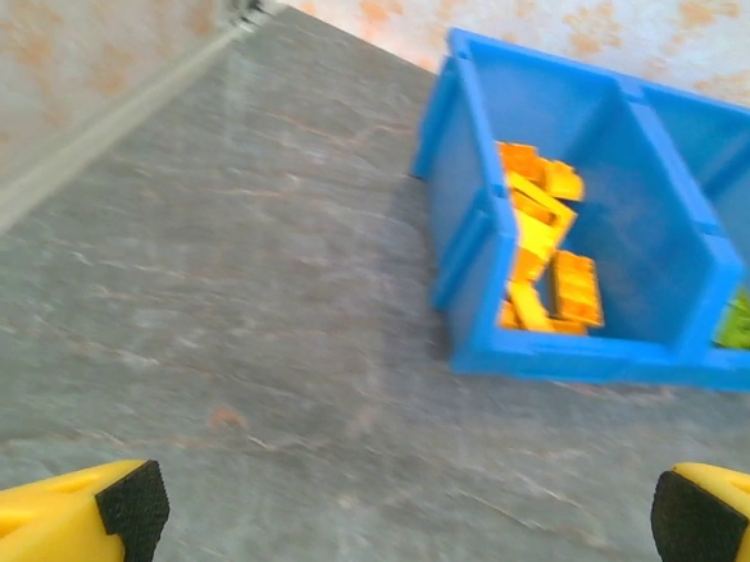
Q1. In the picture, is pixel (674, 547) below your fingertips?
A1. yes

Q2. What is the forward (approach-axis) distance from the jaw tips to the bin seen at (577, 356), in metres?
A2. 0.193 m

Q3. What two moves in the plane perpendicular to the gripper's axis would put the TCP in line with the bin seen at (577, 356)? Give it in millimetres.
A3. 101 mm right and 92 mm down

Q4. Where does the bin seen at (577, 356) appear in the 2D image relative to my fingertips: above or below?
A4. above

